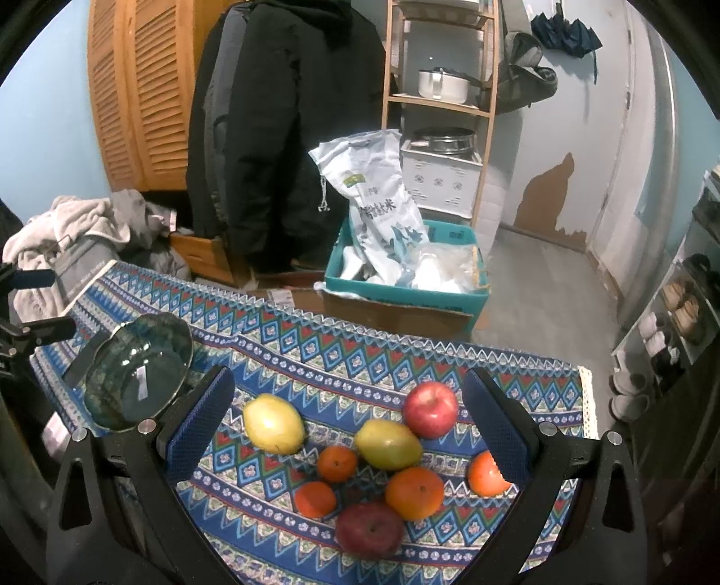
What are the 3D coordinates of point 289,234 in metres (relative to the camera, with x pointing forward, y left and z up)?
(0.758, 0.166, 0.158)

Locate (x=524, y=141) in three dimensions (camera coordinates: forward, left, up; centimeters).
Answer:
(109.6, -93.2, 78.9)

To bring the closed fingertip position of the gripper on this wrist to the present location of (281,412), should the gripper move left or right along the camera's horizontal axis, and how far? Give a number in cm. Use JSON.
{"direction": "left", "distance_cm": 7.8}

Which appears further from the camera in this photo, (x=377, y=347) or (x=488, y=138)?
(x=488, y=138)

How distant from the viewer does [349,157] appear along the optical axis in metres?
0.54

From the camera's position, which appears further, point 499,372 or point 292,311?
point 292,311

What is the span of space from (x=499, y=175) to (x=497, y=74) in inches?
18.89

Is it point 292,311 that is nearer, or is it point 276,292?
point 292,311

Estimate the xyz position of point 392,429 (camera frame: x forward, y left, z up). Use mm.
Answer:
(285, -50, -158)

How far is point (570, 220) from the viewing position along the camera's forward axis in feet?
4.09

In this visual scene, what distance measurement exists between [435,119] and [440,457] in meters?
0.98

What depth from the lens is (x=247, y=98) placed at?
475 mm

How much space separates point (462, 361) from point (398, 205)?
41.6 cm

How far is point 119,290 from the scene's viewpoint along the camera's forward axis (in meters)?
0.51

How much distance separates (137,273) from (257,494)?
0.57 meters

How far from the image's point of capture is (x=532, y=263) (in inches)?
48.07

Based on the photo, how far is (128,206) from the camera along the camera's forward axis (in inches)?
28.78

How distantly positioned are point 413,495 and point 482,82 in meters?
0.94

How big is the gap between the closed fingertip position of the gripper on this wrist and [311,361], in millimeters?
290

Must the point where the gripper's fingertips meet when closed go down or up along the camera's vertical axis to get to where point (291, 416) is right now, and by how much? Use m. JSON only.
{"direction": "down", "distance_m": 0.108}

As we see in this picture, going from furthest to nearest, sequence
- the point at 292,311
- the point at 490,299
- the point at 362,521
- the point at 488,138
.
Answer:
the point at 490,299, the point at 488,138, the point at 292,311, the point at 362,521

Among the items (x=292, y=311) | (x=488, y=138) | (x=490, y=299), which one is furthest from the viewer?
(x=490, y=299)

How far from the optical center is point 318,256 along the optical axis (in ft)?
3.10

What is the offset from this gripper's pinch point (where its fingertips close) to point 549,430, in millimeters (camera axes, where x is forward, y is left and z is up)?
(-69, -60, -6)

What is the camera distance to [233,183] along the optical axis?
57.0cm

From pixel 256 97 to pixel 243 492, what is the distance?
2.323 ft

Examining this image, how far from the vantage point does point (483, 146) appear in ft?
2.55
